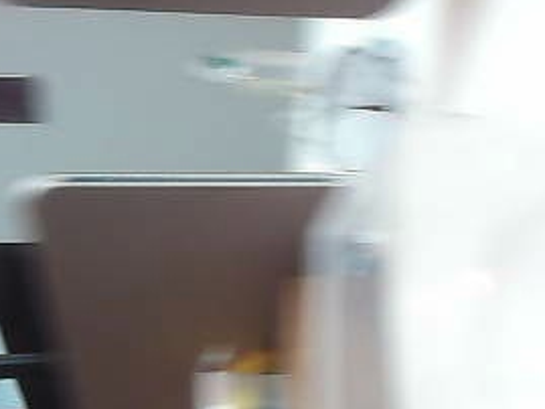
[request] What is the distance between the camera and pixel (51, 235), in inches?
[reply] Roughly 36.1 inches
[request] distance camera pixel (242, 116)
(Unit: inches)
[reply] Roughly 99.0 inches
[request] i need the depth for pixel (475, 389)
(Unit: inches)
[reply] Roughly 22.5 inches
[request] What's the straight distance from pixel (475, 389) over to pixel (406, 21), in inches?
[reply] Roughly 15.2 inches
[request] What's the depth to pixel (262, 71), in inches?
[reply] Roughly 61.0 inches
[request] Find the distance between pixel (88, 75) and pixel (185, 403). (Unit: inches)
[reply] Roughly 59.1 inches
